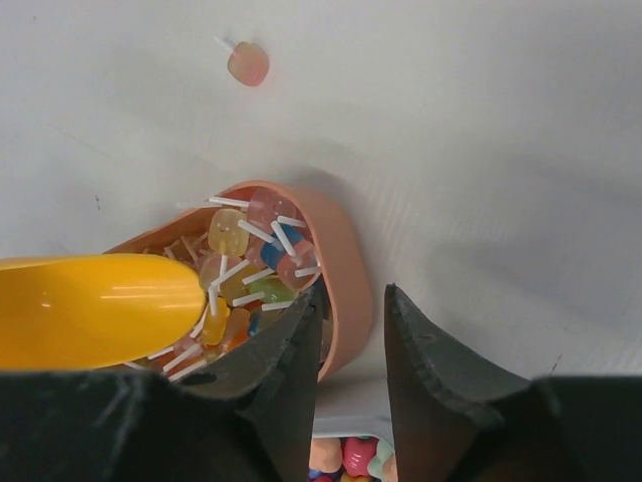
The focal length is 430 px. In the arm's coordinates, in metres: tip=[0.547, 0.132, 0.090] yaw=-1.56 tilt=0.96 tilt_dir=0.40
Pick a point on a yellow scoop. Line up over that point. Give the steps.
Yellow scoop: at (72, 311)
Spot straight below the gripper: (420, 279)
Offset right in the image ≈ -0.149 m
Offset up in the image ≈ -0.015 m
Image right, in the arm's axes = (cos(yaw), sin(yaw)) = (cos(-1.56), sin(-1.56)) = (0.011, -1.000)
Image up, in the arm's axes = (-sin(yaw), cos(yaw)) = (1.000, 0.011)
Move = offset right * image right + offset up * image up = -0.149 * (0.011, -1.000) + (-0.015) * (1.000, 0.011) = (-0.017, 0.149) m
Target = tip + move = (0.547, 0.132) + (-0.017, 0.149) = (0.530, 0.281) m
Length of the move = sqrt((-0.017)^2 + 0.149^2) = 0.150 m
Already lined up (within 0.02 m)? 0.150 >= 0.02, so no
